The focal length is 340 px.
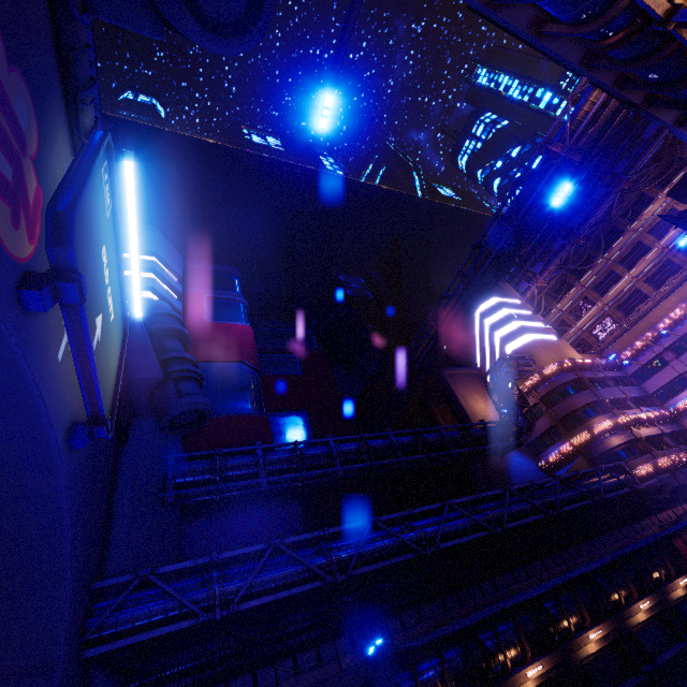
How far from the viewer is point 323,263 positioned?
6969cm

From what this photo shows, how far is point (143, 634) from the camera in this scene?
39.2 ft

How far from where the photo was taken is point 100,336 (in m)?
9.62

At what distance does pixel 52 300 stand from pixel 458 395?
138 ft

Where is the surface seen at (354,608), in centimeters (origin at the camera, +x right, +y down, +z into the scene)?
(56, 1304, 1692)

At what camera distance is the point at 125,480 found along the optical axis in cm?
1703

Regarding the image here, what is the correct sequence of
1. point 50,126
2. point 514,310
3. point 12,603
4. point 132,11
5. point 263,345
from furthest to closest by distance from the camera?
point 514,310 > point 263,345 > point 12,603 > point 132,11 > point 50,126

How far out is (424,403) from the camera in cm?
4759

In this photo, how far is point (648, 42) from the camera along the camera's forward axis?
737 cm

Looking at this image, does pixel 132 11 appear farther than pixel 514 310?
No

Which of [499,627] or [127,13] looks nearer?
[127,13]

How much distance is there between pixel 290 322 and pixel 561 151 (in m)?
34.8

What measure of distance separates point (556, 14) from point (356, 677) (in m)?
21.8

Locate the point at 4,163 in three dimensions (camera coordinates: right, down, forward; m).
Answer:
(-5.43, -2.88, 5.51)

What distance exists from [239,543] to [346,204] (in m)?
66.0

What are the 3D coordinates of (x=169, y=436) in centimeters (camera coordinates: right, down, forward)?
(-1069, 569, 2105)

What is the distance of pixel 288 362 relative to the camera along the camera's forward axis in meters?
42.2

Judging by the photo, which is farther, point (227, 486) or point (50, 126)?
point (227, 486)

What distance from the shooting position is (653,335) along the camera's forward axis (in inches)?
1607

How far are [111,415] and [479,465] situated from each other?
34427mm

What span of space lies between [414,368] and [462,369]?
16811mm

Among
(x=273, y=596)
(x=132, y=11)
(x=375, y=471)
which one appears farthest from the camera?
(x=375, y=471)

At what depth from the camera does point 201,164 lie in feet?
193
